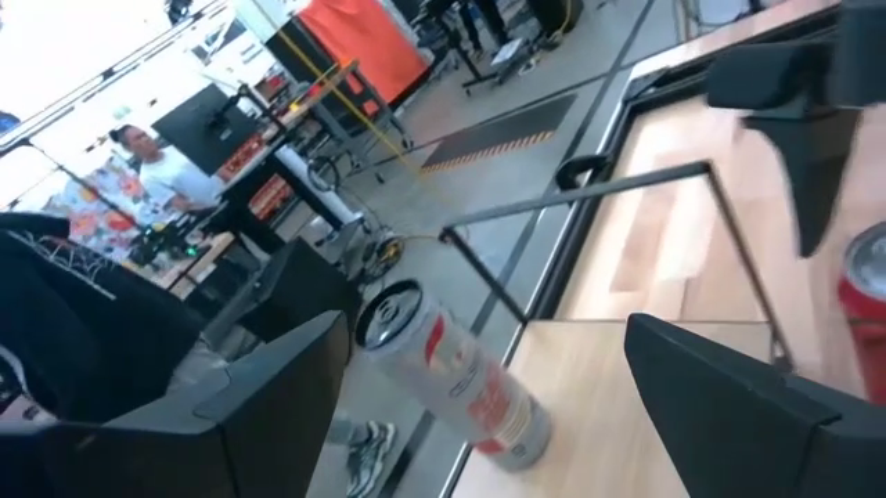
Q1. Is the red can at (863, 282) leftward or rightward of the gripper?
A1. It's right for the red can at (863, 282).

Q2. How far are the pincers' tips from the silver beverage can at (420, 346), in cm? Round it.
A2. It's 15 cm.

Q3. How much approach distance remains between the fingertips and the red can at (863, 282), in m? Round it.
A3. About 0.12 m.

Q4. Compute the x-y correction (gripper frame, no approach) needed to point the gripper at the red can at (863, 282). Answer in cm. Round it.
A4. It's 21 cm to the right and 4 cm down in the gripper's frame.

